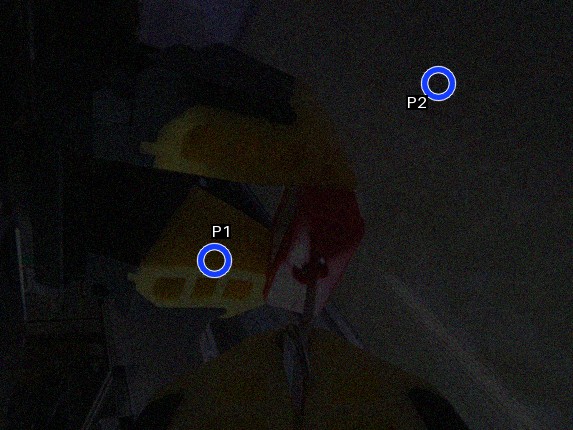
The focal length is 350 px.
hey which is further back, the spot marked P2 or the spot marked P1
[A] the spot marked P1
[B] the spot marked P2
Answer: [B] the spot marked P2
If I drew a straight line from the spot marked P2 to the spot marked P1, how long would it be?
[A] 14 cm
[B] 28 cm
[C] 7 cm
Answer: [B] 28 cm
